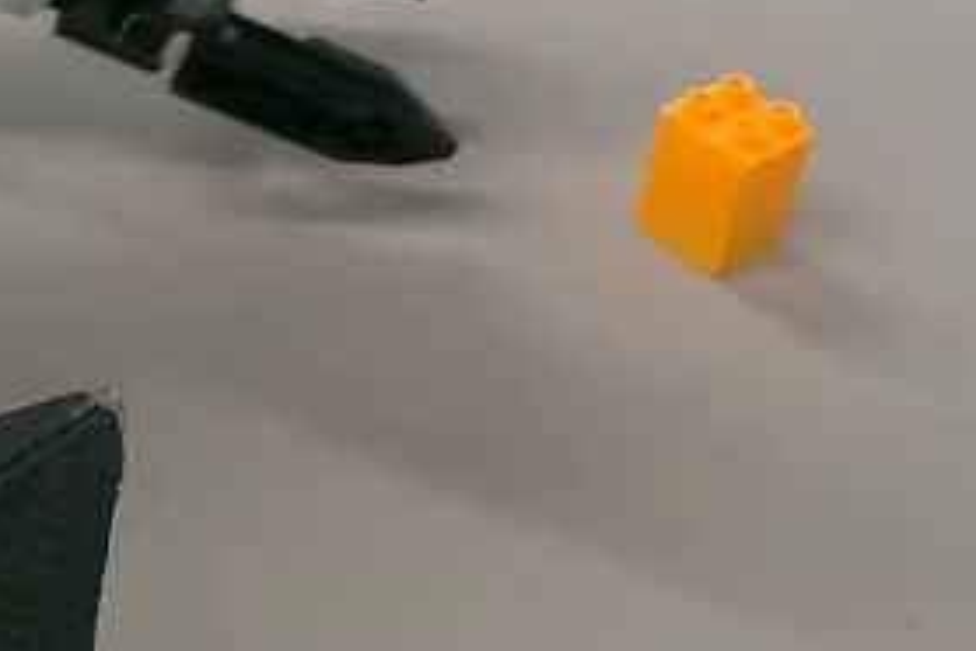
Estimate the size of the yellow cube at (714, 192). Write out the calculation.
True size ≈ 4.8 cm
Edges: (692, 259), (751, 83)
Size in the image = √((751 - 692)² + (259 - 83)²) = 186 px
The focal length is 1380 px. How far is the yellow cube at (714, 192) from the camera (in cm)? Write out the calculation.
Depth = focal length · true size / size in the image = 1380 · 4.8 / 186 = 35.6 cm
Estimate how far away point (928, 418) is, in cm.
32.9
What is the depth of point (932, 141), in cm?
43.4
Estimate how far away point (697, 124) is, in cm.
35.0
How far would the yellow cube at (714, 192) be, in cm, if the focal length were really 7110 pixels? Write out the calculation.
Depth = focal length · true size / size in the image = 7110 · 4.8 / 186 = 183.5 cm
